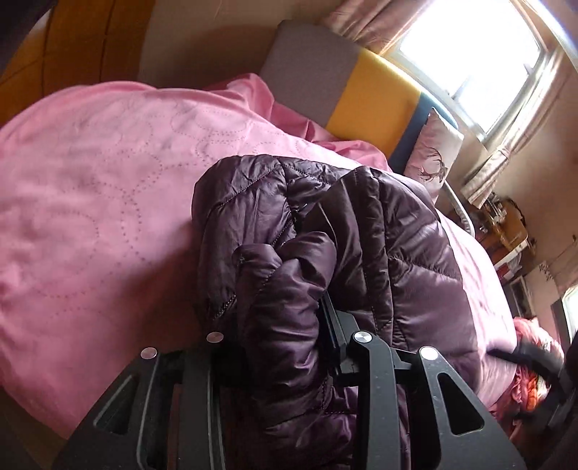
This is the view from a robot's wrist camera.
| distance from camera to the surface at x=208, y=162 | 285 mm. |
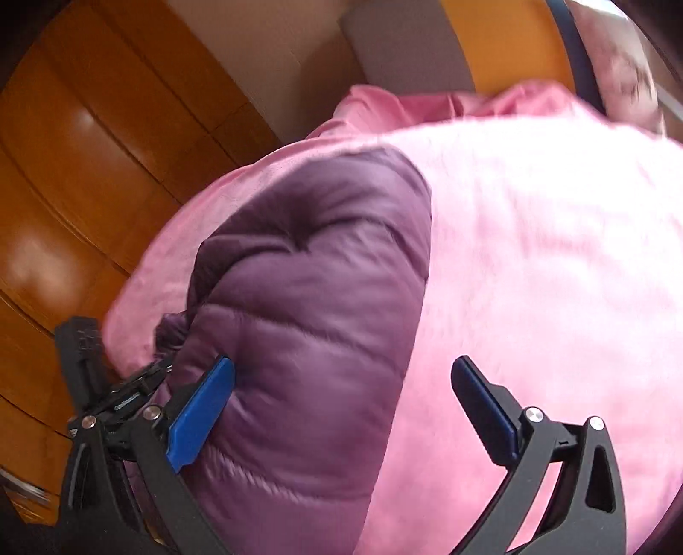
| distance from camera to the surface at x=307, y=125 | 1328 mm. |
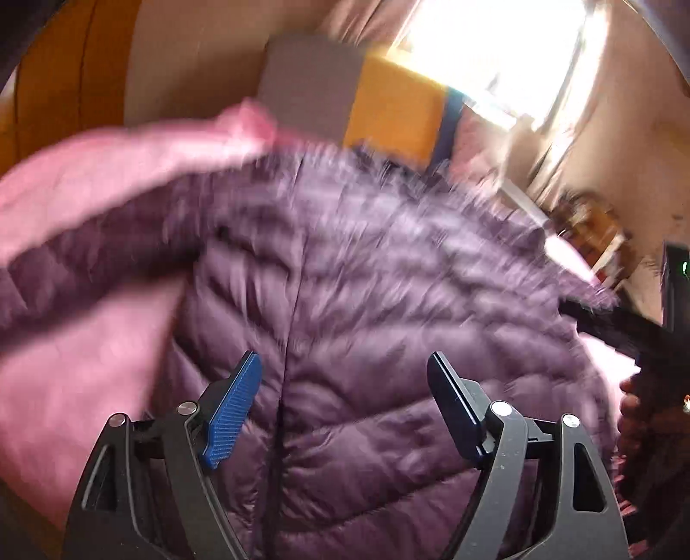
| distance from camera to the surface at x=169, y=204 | 220 mm. |
